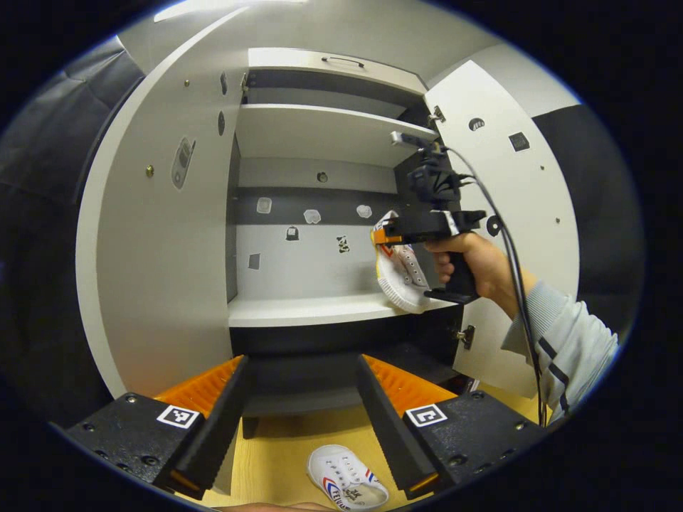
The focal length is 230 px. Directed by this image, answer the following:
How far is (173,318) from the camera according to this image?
0.12 meters

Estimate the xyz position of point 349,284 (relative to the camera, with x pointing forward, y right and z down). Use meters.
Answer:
(0.643, 0.025, 0.093)

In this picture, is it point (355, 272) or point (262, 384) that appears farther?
point (355, 272)

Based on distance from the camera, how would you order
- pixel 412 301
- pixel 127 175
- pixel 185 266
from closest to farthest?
1. pixel 127 175
2. pixel 185 266
3. pixel 412 301

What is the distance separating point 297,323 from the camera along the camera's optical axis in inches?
12.60

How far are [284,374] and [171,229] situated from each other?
0.44 m

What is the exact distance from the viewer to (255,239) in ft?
1.84

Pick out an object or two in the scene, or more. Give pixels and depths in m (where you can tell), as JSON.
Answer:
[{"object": "white shelf", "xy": [302, 310], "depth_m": 0.376}, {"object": "shoe cabinet", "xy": [160, 235], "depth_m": 0.106}, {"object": "wooden floor", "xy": [281, 455]}]

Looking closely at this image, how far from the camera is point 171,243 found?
12.2cm

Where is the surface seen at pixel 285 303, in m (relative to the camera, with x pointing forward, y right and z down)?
(0.441, -0.111, 0.110)

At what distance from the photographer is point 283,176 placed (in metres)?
0.59

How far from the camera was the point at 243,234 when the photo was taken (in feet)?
1.80

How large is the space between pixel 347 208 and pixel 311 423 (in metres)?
0.64

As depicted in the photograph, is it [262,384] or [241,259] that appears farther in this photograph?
[241,259]

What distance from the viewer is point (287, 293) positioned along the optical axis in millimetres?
589

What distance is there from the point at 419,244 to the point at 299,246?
34.2cm

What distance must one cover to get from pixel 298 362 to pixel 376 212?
518 mm

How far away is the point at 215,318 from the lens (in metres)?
0.22
